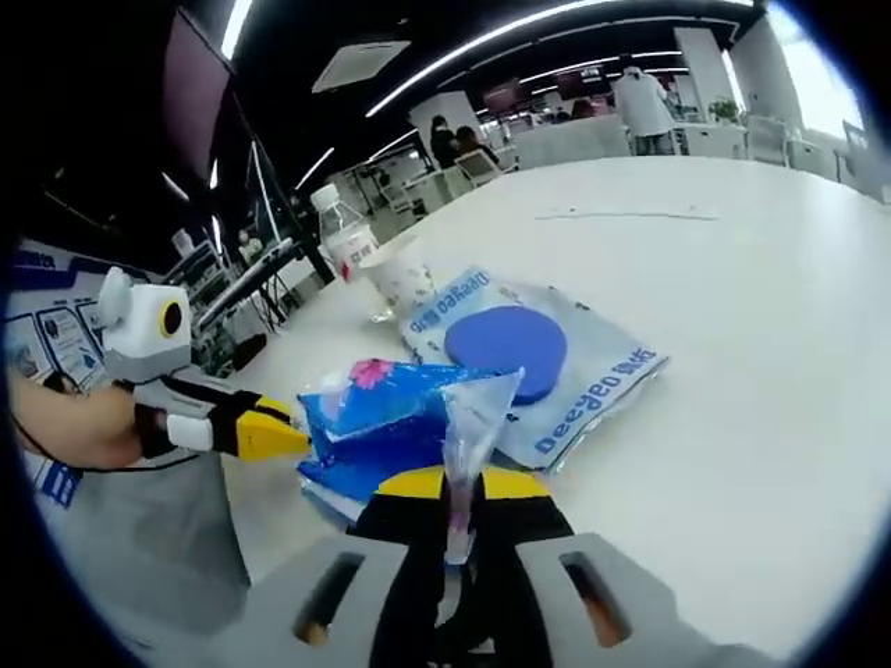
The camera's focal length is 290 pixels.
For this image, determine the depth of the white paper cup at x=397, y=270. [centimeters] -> 26.9 centimeters
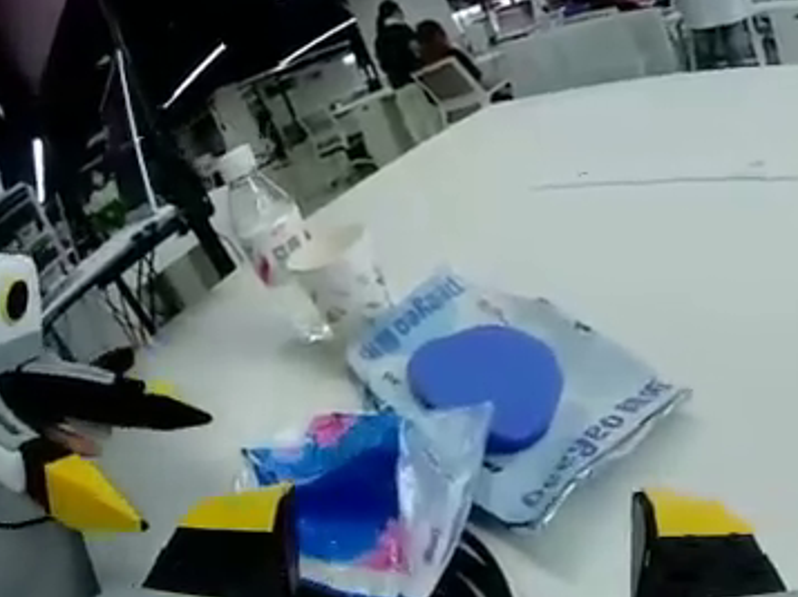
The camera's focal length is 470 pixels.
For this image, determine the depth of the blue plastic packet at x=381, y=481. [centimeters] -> 18.0 centimeters
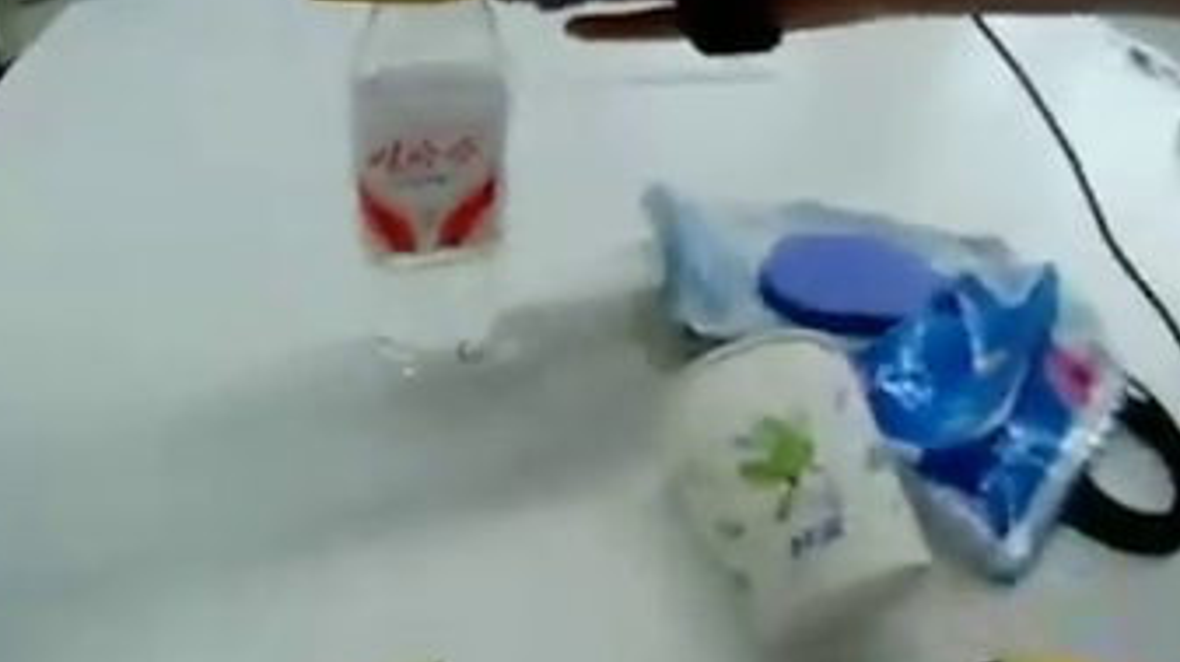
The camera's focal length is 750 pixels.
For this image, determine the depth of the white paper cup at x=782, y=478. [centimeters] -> 20.3 centimeters
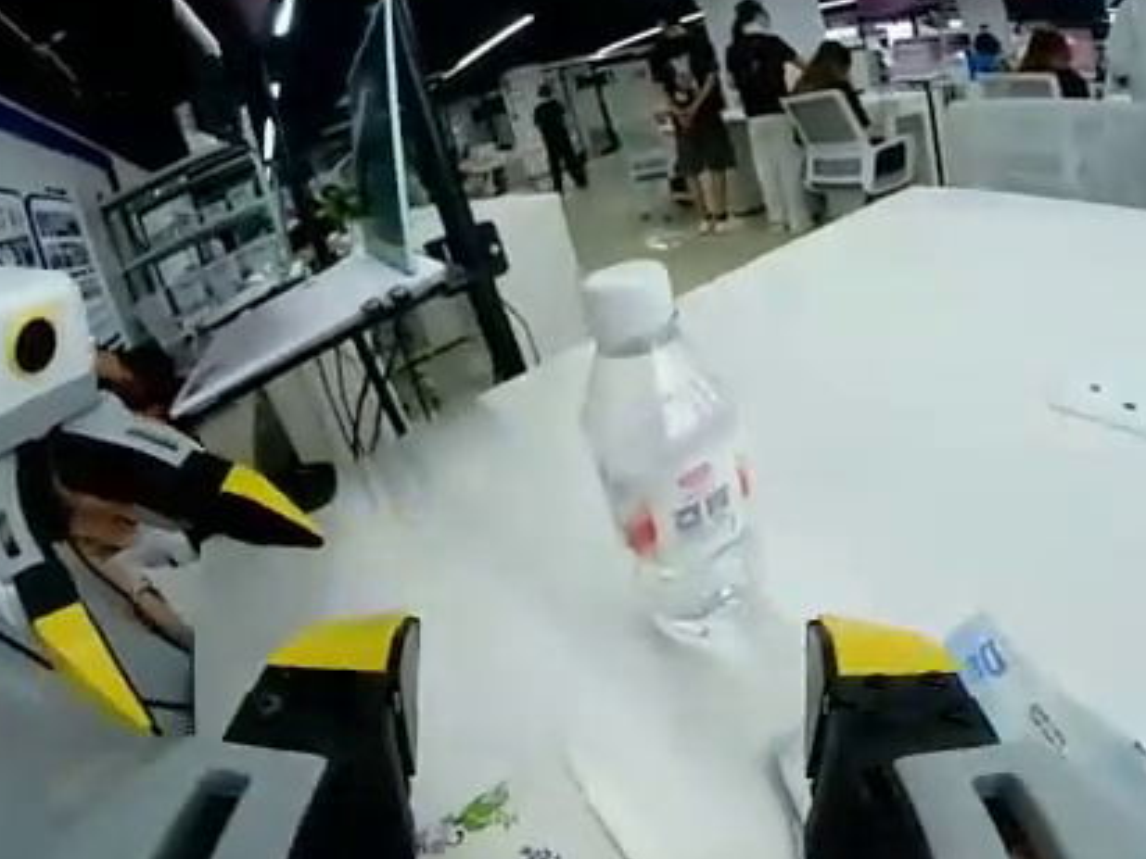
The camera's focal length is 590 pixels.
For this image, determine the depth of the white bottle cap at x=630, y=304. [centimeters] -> 19.8 centimeters
